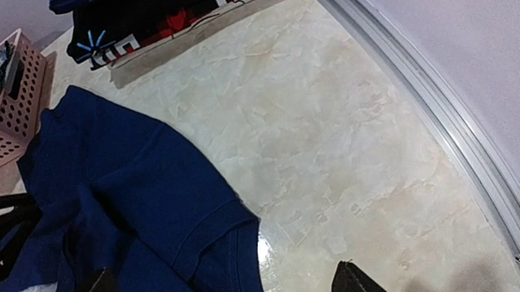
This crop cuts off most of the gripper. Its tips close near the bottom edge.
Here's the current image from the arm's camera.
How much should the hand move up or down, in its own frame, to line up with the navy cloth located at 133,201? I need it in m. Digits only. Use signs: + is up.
-0.113

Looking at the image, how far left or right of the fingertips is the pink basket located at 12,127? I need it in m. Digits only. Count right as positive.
-0.293

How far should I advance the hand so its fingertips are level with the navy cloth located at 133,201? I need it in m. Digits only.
0.181

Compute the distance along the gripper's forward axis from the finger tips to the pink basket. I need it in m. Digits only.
0.284

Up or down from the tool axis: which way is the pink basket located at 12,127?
down

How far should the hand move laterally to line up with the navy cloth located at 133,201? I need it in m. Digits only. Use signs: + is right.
-0.088

